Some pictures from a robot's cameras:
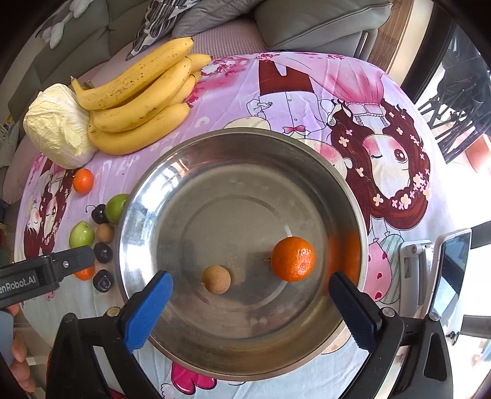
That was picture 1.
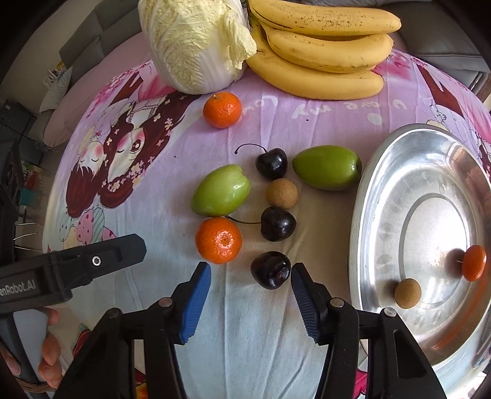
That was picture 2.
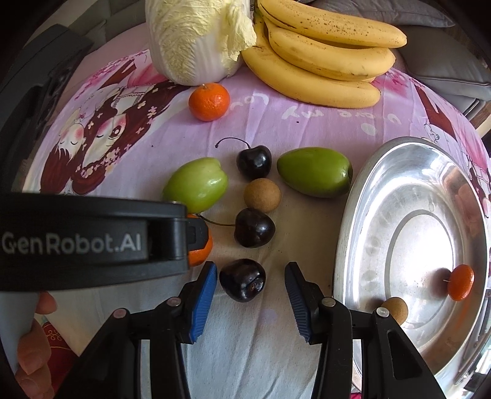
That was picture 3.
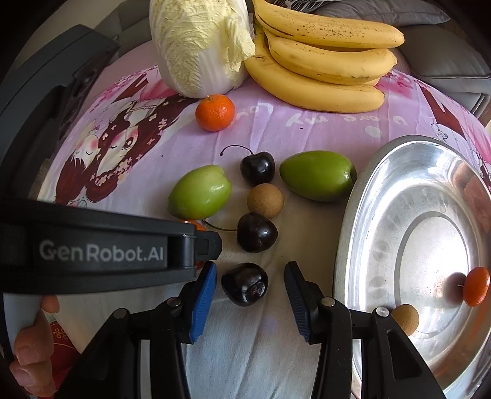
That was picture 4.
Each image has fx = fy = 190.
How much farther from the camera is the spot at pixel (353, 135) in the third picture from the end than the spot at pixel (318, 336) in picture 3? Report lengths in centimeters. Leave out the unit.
9.0

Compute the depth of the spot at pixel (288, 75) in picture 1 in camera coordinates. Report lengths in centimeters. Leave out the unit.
23.7

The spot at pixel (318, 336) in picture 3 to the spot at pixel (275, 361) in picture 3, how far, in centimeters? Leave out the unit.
7.6

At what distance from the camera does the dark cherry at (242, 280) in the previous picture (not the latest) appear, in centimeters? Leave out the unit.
11.3

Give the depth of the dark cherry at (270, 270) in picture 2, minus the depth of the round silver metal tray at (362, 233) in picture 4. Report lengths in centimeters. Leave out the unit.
2.1

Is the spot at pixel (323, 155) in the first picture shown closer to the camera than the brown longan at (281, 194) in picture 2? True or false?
False

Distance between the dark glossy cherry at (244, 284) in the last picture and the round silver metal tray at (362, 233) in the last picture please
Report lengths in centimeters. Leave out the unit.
8.5

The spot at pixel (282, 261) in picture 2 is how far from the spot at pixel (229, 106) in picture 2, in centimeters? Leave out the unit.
15.2

